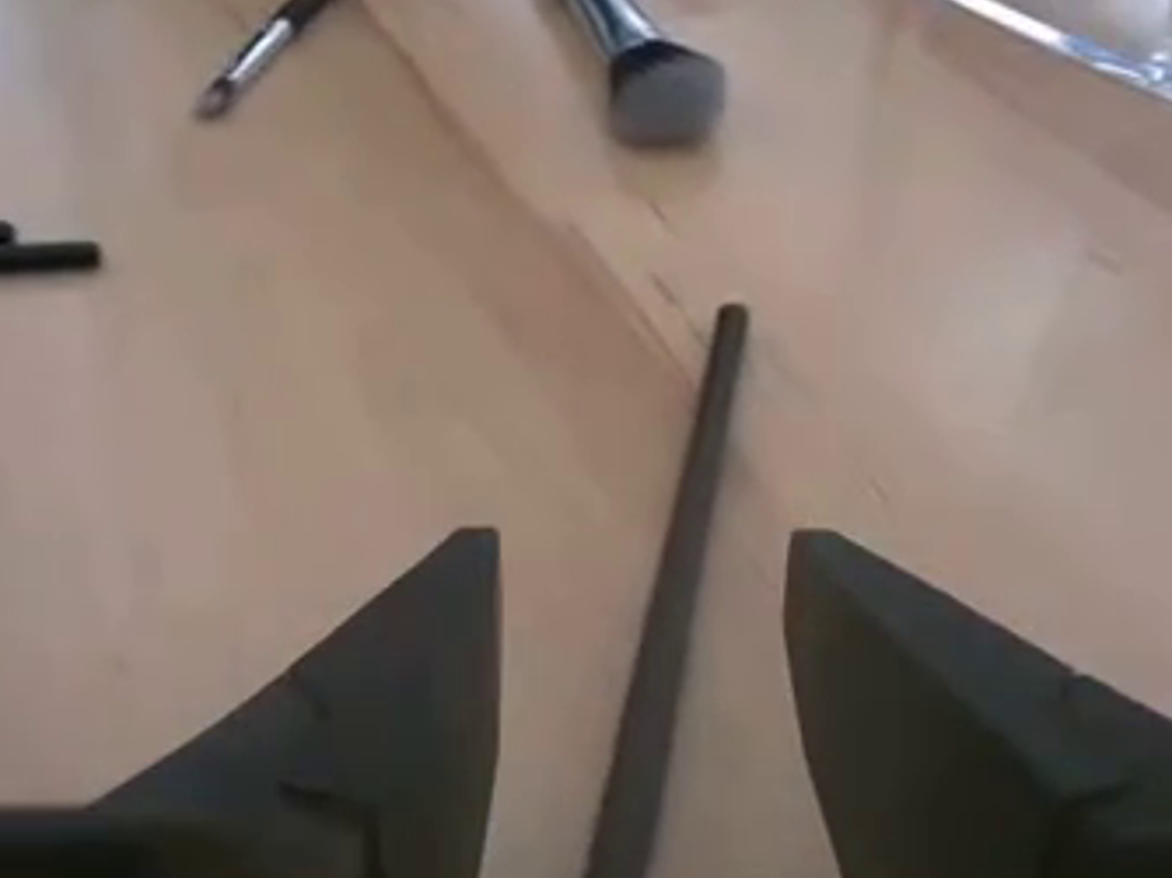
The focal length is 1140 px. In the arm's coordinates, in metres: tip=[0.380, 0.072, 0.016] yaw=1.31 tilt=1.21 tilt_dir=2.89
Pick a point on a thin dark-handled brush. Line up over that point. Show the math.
Thin dark-handled brush: pixel (620, 848)
Going straight down, the gripper lands at: (639, 770)
Gap right in the image ≈ -0.003 m
Gap up in the image ≈ -0.009 m
Image right, in the arm's axes = (cos(yaw), sin(yaw)) = (cos(1.31), sin(1.31)) = (0.258, 0.966)
Image up, in the arm's axes = (-sin(yaw), cos(yaw)) = (-0.966, 0.258)
Move = gap right · image right + gap up · image up = -0.003 · (0.258, 0.966) + (-0.009) · (-0.966, 0.258) = (0.008, -0.005) m
Goal = tip + move = (0.380, 0.072) + (0.008, -0.005) = (0.388, 0.067) m
Distance to move = √(0.008² + (-0.005)²) = 0.009 m
Lined up before moving (within 0.02 m)? 0.009 < 0.02, so yes
